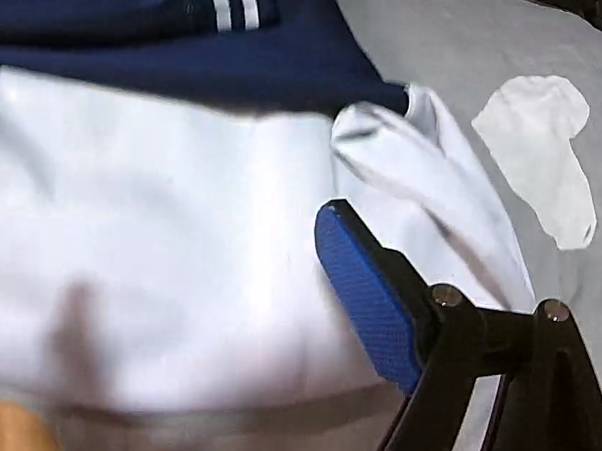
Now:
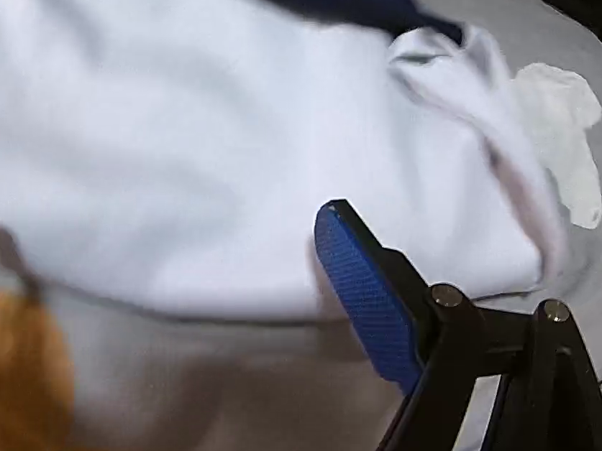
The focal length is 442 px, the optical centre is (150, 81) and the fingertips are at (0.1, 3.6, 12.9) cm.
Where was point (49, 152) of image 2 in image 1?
[12, 290]
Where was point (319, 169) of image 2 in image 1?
[264, 272]
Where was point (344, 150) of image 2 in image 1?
[287, 246]
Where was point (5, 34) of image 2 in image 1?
out of view
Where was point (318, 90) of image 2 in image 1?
[258, 189]
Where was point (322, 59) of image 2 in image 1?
[262, 155]
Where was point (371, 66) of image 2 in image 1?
[311, 152]
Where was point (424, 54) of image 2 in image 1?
[367, 127]
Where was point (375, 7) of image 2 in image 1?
[309, 91]
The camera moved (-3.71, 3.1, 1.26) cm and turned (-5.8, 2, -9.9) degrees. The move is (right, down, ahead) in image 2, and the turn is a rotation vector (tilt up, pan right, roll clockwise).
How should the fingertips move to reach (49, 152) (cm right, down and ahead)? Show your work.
Match in image 1: (12, 290)
Lens distortion: too large to triangulate
Depth ≈ 14.6 cm
Right of the camera = (x - centre x) * depth / focal length = (49 - 150) * 14.6 / 442 = -3.3 cm
Down from the camera = (y - centre y) * depth / focal length = (152 - 81) * 14.6 / 442 = 2.3 cm
Offset = (right, down, depth) - fingertips = (-3.3, 2.3, 14.6) - (0.1, 3.6, 12.9) = (-3.4, -1.3, 1.7) cm
Would closing now pinch that exact spot? no
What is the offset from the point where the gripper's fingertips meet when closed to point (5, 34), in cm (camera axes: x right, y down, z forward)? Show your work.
Match in image 1: out of view, so can't triangulate
Depth ≈ 17.8 cm
Right of the camera ≈ -6.1 cm
Down from the camera ≈ -2.0 cm
Offset = (right, down, depth) - fingertips = (-6.1, -2.0, 17.8) - (0.1, 3.6, 12.9) = (-6.2, -5.6, 4.9) cm
Would closing now pinch that exact spot? no
